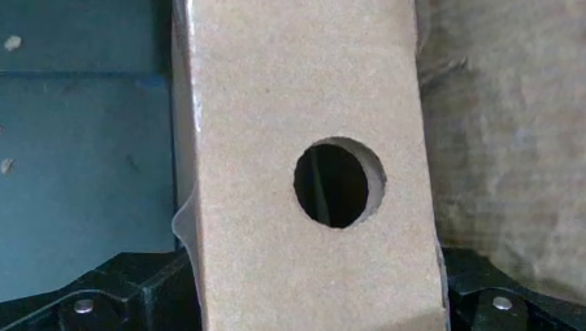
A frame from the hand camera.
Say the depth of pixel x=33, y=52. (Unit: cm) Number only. 27.0
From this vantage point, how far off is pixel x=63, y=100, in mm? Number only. 292
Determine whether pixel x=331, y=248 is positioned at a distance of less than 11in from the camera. Yes.
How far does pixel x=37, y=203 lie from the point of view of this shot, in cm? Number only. 28.7
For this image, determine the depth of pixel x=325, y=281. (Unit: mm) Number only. 114
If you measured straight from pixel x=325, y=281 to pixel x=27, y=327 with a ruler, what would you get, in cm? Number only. 5.8
